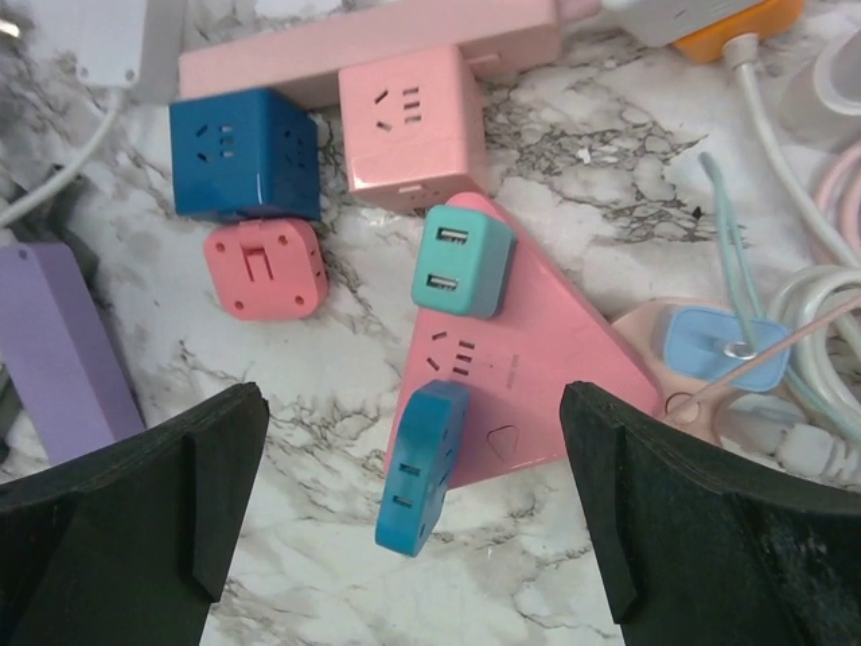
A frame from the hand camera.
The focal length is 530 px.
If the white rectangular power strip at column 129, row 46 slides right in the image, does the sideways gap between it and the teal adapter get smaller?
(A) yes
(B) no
A
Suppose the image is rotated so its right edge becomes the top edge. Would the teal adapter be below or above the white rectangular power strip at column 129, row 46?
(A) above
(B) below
A
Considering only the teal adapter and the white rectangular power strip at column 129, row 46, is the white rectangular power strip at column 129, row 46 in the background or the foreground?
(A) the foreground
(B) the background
B
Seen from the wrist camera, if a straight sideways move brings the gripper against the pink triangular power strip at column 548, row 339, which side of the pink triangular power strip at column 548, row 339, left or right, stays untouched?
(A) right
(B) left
A
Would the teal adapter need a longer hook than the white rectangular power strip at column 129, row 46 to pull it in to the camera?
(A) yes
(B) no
B
